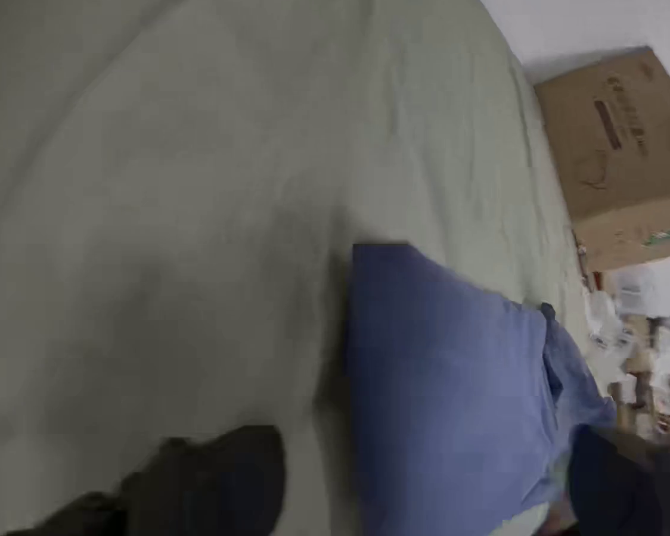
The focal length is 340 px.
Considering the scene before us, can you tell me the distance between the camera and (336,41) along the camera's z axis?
170mm

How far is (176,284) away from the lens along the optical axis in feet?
0.301

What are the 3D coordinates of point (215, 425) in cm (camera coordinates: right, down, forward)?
(-3.7, 4.4, 8.9)

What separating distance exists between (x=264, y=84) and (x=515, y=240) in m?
0.290

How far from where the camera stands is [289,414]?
10.7cm

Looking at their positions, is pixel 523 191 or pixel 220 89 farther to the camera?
pixel 523 191

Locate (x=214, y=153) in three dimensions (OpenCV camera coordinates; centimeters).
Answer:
(-4.2, -3.8, 10.8)

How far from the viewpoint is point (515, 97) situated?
56.8 centimetres

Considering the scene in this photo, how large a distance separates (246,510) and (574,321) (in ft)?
2.152

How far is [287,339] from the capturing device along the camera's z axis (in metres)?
0.114

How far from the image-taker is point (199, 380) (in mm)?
90

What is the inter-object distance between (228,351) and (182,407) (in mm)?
22

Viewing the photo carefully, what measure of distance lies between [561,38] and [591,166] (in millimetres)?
473

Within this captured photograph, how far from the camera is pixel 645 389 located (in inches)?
49.87

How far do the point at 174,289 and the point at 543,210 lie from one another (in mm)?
561

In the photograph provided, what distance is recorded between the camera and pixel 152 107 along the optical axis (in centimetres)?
9.5

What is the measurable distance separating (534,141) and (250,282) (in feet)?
2.391

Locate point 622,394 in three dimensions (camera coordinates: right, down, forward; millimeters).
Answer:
(1180, 548, 998)

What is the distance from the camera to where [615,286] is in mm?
1101

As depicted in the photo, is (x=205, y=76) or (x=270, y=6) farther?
(x=270, y=6)

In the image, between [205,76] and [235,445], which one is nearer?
[235,445]

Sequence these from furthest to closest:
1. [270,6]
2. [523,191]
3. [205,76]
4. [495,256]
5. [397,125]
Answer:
[523,191] → [495,256] → [397,125] → [270,6] → [205,76]

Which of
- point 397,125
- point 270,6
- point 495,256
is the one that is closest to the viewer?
point 270,6
